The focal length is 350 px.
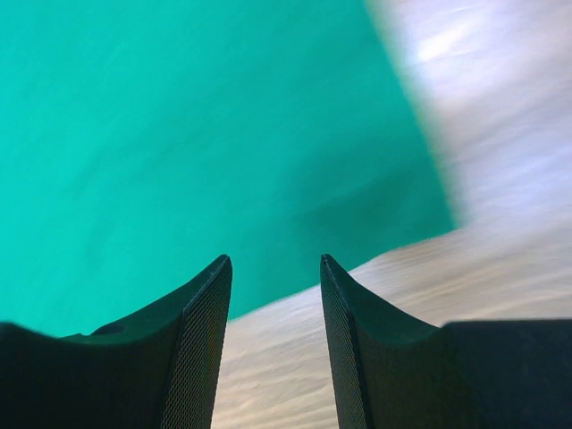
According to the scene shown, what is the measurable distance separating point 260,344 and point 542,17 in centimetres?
21.3

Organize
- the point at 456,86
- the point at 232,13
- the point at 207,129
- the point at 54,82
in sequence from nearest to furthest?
the point at 456,86 < the point at 232,13 < the point at 207,129 < the point at 54,82

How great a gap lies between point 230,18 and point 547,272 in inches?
7.47

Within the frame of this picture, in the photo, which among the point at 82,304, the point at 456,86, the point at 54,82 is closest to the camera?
the point at 456,86

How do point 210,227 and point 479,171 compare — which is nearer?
point 479,171

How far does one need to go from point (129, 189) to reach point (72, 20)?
0.100 metres

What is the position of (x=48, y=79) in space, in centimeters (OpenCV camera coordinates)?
(-14.9, -8.5, 21.6)

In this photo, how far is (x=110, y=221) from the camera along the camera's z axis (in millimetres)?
232

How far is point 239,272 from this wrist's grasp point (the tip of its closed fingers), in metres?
0.067

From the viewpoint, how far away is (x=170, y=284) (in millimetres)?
231

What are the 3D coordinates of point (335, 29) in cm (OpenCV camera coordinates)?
(2.1, -8.4, 15.6)

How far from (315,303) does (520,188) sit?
11.6cm

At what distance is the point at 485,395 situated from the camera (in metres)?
0.031

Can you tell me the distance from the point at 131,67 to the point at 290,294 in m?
0.156

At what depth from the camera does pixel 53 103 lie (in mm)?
220

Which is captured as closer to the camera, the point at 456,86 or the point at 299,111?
the point at 456,86

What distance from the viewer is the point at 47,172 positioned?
0.238 metres

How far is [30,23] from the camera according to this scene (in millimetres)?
208

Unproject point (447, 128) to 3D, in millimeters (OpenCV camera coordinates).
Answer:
(70, -39, 153)

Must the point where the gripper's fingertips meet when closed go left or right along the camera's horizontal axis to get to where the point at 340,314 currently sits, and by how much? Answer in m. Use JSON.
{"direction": "right", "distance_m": 0.020}

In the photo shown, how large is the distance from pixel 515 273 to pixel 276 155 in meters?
0.127

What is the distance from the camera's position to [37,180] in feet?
0.797

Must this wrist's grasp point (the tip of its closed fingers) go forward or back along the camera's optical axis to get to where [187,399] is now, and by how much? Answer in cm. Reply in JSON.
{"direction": "back", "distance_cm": 6.5}

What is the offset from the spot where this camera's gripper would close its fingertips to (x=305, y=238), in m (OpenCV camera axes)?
(0.015, -0.008, 0.041)

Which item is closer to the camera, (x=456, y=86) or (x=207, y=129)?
(x=456, y=86)

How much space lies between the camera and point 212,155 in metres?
0.195

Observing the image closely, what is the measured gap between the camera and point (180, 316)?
8.4 centimetres
